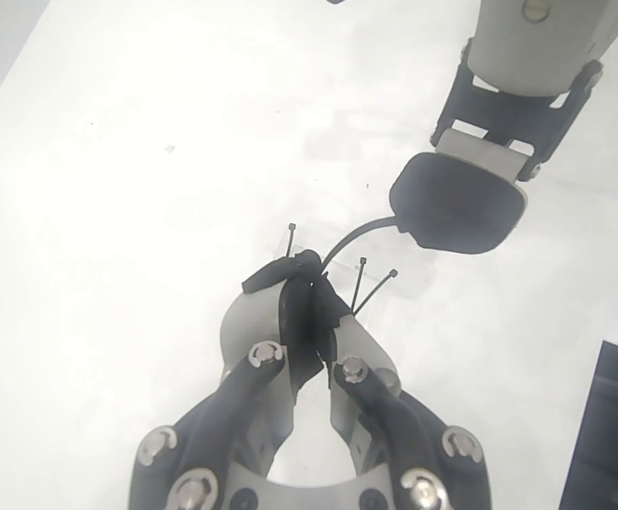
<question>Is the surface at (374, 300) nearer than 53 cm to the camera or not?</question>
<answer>yes</answer>
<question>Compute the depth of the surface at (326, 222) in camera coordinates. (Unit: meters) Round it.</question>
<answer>0.28 m</answer>
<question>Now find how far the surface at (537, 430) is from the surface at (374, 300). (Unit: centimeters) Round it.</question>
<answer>17 cm</answer>
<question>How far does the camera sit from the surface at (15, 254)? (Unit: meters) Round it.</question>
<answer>0.28 m</answer>
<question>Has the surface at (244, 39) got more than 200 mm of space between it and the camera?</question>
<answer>yes</answer>
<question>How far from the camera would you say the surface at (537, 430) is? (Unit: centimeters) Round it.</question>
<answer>23 cm</answer>
